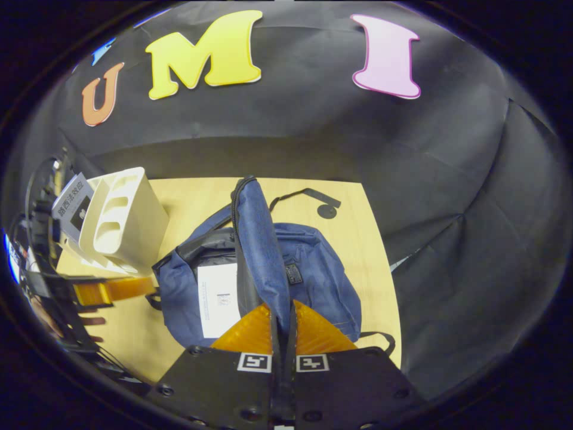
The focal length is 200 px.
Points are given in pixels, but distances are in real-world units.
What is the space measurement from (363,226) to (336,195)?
146mm

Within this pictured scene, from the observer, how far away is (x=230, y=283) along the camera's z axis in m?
0.383

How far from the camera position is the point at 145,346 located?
269mm

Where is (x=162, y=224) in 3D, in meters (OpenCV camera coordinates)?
(-0.357, 0.023, 0.485)

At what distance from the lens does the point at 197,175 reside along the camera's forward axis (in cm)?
66.3

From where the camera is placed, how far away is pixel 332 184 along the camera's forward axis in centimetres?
66.0

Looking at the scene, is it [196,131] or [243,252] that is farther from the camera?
[196,131]

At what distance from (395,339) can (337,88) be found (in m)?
0.681

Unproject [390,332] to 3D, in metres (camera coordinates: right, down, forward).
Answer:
(0.249, 0.302, 0.331)

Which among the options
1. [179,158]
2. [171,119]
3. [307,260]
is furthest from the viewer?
[179,158]

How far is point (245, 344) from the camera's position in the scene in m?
0.077

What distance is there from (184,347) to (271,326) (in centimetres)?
36.6

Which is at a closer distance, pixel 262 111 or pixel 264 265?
pixel 264 265

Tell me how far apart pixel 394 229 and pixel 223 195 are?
66.2 cm

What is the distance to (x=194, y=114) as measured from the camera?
1.471 ft

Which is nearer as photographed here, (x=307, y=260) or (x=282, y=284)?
(x=282, y=284)

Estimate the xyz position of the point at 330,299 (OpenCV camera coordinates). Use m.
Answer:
(0.082, 0.173, 0.324)

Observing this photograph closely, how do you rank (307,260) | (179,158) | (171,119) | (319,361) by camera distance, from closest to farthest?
(319,361) → (307,260) → (171,119) → (179,158)

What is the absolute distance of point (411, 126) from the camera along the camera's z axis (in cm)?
41.6

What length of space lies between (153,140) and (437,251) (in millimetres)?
1204

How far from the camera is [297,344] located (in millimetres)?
78

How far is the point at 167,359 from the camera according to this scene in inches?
10.16

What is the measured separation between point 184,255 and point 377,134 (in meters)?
0.612
